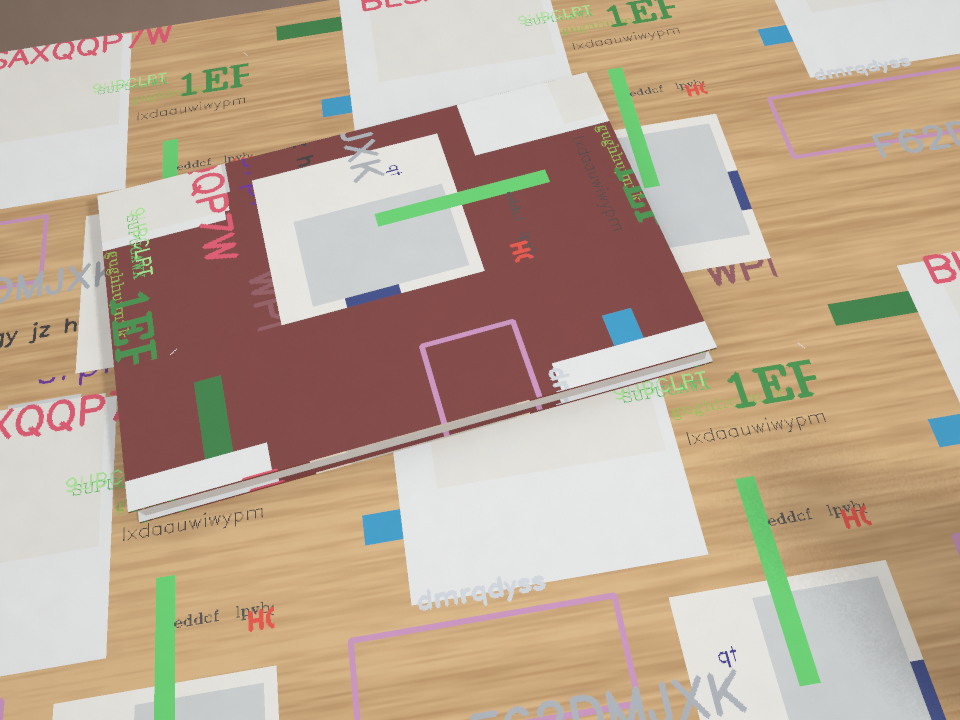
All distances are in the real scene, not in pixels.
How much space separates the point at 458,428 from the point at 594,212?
0.09m

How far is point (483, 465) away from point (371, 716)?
0.07 metres

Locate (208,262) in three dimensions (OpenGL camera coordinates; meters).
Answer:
(-0.088, 0.032, -0.312)

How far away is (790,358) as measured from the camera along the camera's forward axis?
0.955 ft

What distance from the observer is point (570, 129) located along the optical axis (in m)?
0.33

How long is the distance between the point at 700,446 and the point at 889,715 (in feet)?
0.28

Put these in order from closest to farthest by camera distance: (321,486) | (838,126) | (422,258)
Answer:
(321,486) < (422,258) < (838,126)

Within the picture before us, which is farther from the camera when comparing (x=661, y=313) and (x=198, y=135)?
(x=198, y=135)

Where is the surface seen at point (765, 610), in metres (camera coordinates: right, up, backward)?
(0.076, -0.067, -0.254)

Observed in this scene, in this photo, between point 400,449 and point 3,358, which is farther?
point 3,358

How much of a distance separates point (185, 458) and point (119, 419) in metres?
0.03

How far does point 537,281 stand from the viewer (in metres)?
0.30

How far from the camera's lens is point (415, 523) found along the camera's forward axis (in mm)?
273

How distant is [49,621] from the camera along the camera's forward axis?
266 millimetres

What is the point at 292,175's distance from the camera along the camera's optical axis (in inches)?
12.91

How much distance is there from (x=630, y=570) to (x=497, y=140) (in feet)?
0.50

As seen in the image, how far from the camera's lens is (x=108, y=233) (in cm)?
32.1

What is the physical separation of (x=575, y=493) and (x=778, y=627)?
64mm

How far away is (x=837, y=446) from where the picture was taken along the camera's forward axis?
276 mm

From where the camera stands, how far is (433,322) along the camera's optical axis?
0.967ft

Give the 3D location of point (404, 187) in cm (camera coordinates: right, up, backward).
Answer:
(-2.5, 5.8, -32.2)

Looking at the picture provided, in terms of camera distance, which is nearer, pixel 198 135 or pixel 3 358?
pixel 3 358

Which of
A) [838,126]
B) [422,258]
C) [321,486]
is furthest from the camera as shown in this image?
[838,126]
